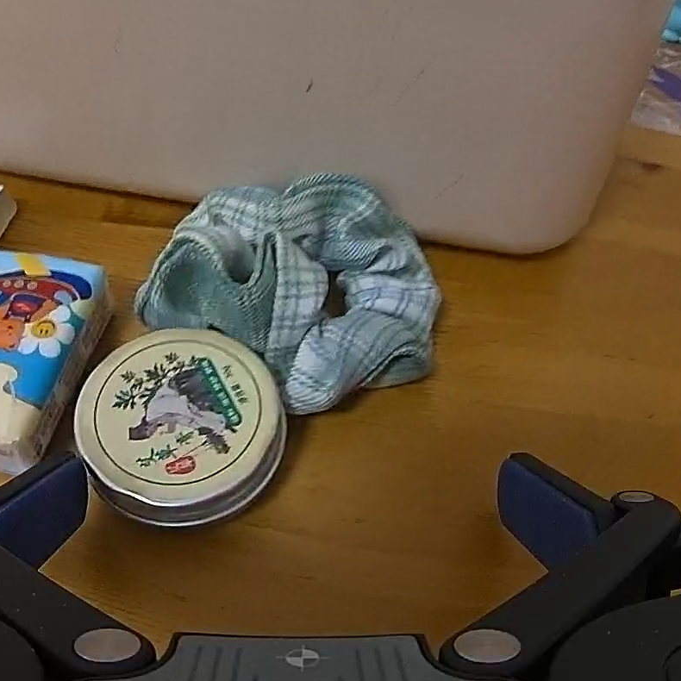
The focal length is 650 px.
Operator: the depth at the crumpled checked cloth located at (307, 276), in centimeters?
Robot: From the viewpoint of this photo, the crumpled checked cloth located at (307, 276) is 17.0 cm away.
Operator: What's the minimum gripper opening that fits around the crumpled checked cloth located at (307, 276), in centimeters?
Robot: The width of the crumpled checked cloth located at (307, 276) is 8.2 cm.
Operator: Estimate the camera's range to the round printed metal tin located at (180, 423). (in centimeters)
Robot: In this image, the depth of the round printed metal tin located at (180, 423) is roughly 15.4 cm.
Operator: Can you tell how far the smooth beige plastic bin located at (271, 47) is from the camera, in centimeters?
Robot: The z-distance from the camera to the smooth beige plastic bin located at (271, 47) is 16.4 cm.
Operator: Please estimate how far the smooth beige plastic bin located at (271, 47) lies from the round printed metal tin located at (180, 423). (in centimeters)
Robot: The smooth beige plastic bin located at (271, 47) and the round printed metal tin located at (180, 423) sit about 10.1 cm from each other.
